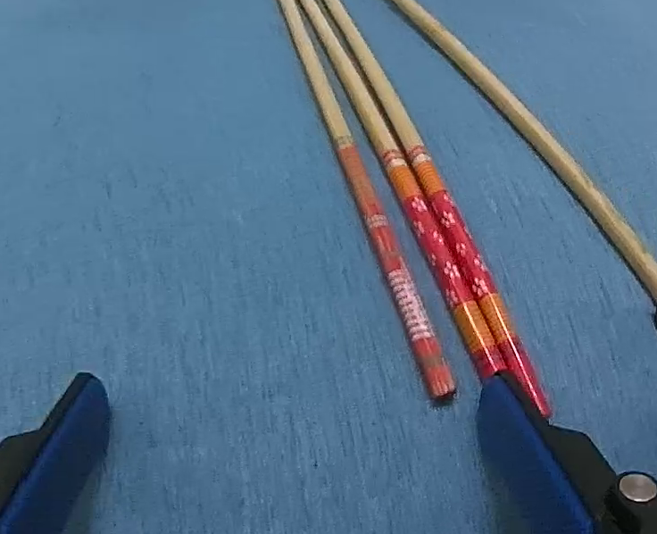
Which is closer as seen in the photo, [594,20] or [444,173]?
[444,173]

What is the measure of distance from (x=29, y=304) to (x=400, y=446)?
10.0 cm

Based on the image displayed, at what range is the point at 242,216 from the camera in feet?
0.497

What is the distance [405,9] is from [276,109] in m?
0.088

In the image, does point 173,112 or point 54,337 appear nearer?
point 54,337

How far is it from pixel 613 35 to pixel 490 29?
0.078 metres

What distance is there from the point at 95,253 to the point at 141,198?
0.022 m

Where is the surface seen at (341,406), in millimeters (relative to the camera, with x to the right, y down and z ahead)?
(3, 32, 124)

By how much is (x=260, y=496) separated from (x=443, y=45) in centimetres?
17.8

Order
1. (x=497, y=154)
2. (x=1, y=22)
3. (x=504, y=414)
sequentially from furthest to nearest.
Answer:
(x=1, y=22) > (x=497, y=154) > (x=504, y=414)

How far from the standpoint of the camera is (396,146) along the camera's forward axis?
0.567 feet

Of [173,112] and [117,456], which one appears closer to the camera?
[117,456]

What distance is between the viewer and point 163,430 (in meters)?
0.116

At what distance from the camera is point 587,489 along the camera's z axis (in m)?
0.077

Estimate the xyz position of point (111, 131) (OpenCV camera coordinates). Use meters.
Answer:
(-0.071, -0.044, 0.166)

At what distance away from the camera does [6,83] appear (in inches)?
6.94

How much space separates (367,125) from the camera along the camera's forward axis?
0.567 feet

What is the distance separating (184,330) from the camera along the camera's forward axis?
131mm

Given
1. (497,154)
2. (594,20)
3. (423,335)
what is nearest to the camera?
(423,335)

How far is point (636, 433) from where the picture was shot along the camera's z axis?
124mm

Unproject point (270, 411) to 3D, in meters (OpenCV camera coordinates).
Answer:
(-0.013, 0.033, 0.122)

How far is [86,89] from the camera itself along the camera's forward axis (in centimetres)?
17.7
